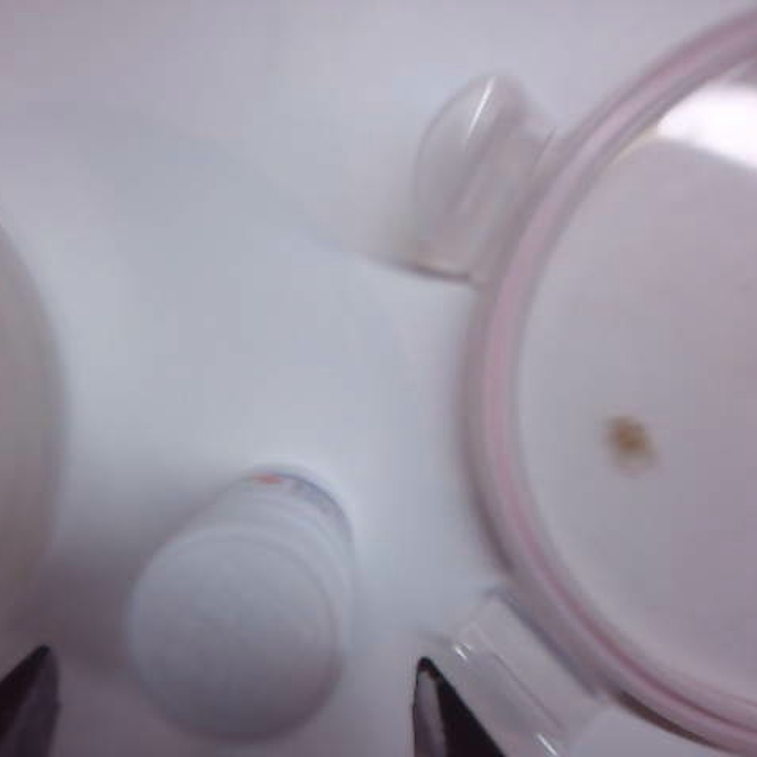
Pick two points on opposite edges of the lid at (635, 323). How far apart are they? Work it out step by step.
Real span ≈ 13.2 cm
Endpoints: (635, 87), (635, 697)
Apparent span = 697 - 87 = 610 px
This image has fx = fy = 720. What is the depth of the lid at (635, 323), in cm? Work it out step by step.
Distance from the camera = focal length × real span / apparent span = 720 × 13.2 / 610 = 15.6 cm
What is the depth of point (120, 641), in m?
0.171
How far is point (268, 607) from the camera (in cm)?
10.4
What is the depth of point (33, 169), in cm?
16.6
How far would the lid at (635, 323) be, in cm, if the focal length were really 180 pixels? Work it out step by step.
Distance from the camera = focal length × real span / apparent span = 180 × 13.2 / 610 = 3.9 cm
